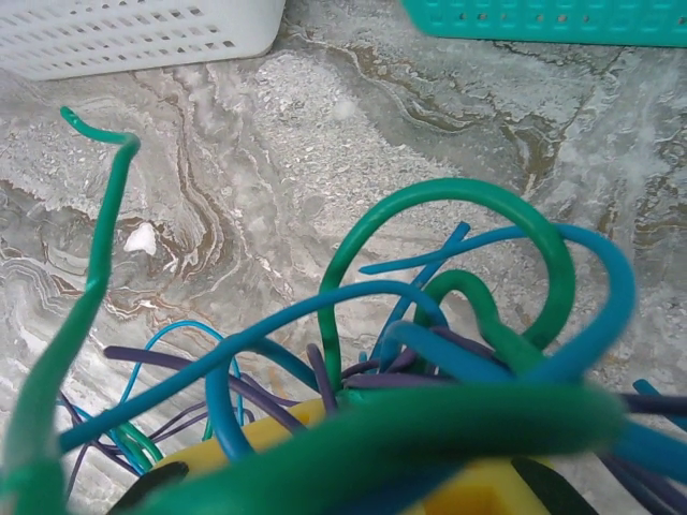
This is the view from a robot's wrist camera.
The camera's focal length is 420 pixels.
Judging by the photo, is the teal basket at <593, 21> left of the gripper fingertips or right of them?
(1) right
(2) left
1
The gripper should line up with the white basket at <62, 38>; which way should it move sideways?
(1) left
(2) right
1
